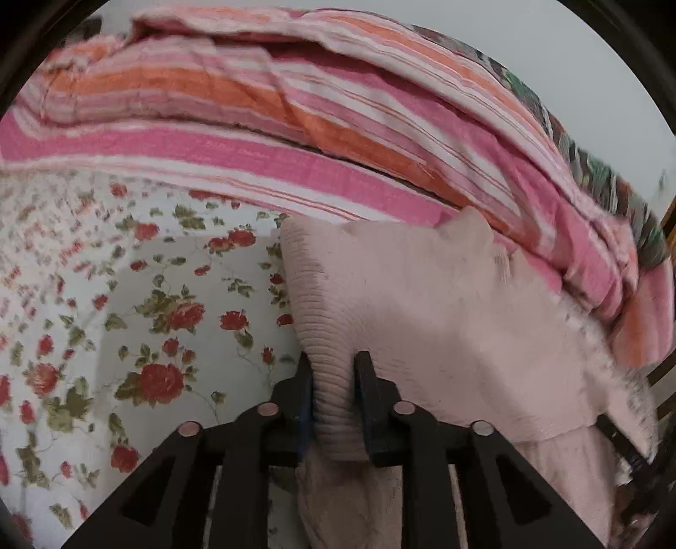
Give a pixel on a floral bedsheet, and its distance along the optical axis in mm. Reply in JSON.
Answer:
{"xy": [126, 317], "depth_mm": 102}

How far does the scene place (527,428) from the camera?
0.400 ft

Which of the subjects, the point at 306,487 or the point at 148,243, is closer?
the point at 306,487

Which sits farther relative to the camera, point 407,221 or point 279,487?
point 407,221

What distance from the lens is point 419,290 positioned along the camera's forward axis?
0.177m

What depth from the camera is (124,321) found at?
10.1cm

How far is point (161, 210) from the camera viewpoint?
0.519ft

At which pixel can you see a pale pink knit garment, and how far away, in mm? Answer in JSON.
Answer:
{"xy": [444, 320], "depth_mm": 167}

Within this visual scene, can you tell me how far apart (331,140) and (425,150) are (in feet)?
0.322

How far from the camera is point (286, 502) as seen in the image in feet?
0.255

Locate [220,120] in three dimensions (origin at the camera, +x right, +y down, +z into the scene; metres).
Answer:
(-0.129, -0.197, 0.228)

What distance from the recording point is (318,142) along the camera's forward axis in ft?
0.785

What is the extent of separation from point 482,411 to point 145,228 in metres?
0.251

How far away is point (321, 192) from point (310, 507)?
0.757 ft

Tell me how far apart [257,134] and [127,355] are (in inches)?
10.41

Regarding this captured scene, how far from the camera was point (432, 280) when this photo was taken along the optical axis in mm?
189

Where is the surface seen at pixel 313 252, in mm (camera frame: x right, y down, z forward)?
(-11, -22, 138)

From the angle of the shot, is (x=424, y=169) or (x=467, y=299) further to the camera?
(x=424, y=169)

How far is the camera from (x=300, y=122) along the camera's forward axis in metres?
0.219
